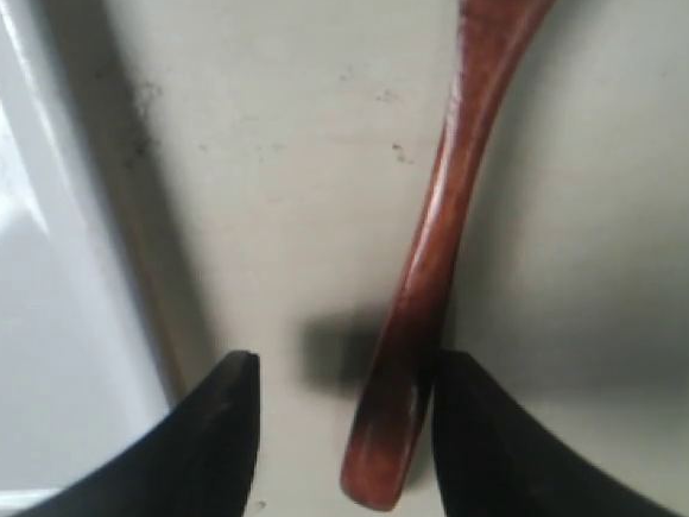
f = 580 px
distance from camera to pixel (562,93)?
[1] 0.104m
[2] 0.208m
[1]
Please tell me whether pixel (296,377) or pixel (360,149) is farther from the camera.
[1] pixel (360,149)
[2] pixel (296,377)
[2]
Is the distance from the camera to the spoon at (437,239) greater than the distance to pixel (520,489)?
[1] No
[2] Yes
[2]
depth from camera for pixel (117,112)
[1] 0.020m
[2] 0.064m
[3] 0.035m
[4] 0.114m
[4]
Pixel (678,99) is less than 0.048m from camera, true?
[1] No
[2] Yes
[1]
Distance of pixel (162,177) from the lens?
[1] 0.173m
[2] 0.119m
[2]
